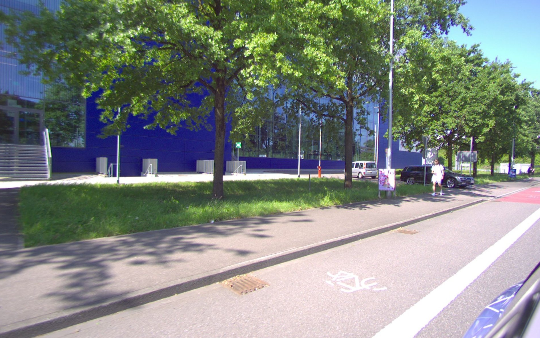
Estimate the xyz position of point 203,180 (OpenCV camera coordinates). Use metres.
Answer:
(-4.07, 0.68, 17.21)

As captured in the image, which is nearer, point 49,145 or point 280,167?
point 49,145

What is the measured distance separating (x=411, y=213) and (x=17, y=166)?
71.8 feet

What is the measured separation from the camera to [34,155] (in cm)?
1623

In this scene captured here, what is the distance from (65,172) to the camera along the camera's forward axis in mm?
19252

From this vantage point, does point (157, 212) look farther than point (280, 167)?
No

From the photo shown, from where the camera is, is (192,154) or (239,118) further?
(192,154)

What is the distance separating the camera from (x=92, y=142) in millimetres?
20250

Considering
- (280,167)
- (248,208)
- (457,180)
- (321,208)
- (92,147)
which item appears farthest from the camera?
(280,167)

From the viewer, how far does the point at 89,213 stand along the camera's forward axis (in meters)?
6.58

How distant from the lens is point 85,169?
787 inches

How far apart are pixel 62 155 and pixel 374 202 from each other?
20.0m

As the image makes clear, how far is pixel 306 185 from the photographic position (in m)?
18.9

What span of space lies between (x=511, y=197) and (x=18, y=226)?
65.3ft

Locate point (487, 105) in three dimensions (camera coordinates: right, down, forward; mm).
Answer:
(18924, -5304, 24827)

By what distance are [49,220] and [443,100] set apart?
103 ft

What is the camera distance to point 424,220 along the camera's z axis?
8.37 metres

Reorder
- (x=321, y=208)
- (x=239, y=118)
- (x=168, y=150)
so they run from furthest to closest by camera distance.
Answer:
1. (x=168, y=150)
2. (x=239, y=118)
3. (x=321, y=208)

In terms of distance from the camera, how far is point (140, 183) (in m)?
14.5

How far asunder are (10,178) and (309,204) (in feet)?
49.8

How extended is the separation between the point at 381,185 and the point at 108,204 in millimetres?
10115

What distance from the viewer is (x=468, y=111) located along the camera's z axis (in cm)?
2958

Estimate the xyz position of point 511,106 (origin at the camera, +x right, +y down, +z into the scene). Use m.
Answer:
(25.36, -6.25, 29.89)
